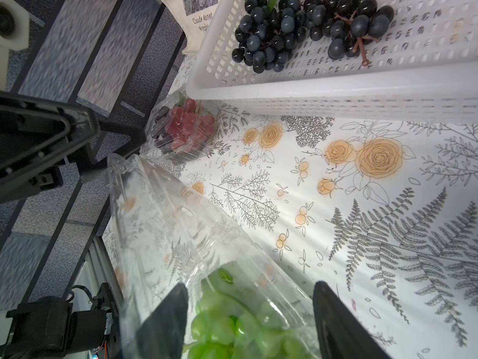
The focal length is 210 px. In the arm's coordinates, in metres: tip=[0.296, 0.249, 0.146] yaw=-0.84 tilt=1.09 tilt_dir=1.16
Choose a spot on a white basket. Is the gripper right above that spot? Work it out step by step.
White basket: at (470, 30)
Spot straight below the gripper: (339, 292)
Offset right in the picture ≈ 0.156 m
Offset up in the picture ≈ 0.198 m
Picture right, in the arm's axes = (cos(yaw), sin(yaw)) = (cos(-0.84), sin(-0.84)) = (0.667, -0.745)
Picture up, in the arm's axes = (-sin(yaw), cos(yaw)) = (0.745, 0.667)
Move = offset right * picture right + offset up * picture up = 0.156 * (0.667, -0.745) + 0.198 * (0.745, 0.667) = (0.252, 0.016) m
Target = tip + move = (0.296, 0.249) + (0.252, 0.016) = (0.548, 0.265) m
Length of the move = sqrt(0.252^2 + 0.016^2) = 0.253 m
Lined up (within 0.02 m)? 0.253 >= 0.02, so no
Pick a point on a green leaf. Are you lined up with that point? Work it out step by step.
Green leaf: at (272, 3)
Spot straight below the gripper: (339, 292)
Offset right in the picture ≈ -0.004 m
Offset up in the picture ≈ 0.333 m
Picture right, in the arm's axes = (cos(yaw), sin(yaw)) = (cos(-0.84), sin(-0.84)) = (0.667, -0.745)
Picture up, in the arm's axes = (-sin(yaw), cos(yaw)) = (0.745, 0.667)
Move = offset right * picture right + offset up * picture up = -0.004 * (0.667, -0.745) + 0.333 * (0.745, 0.667) = (0.245, 0.225) m
Target = tip + move = (0.296, 0.249) + (0.245, 0.225) = (0.541, 0.474) m
Length of the move = sqrt(0.245^2 + 0.225^2) = 0.333 m
Lined up (within 0.02 m)? 0.333 >= 0.02, so no
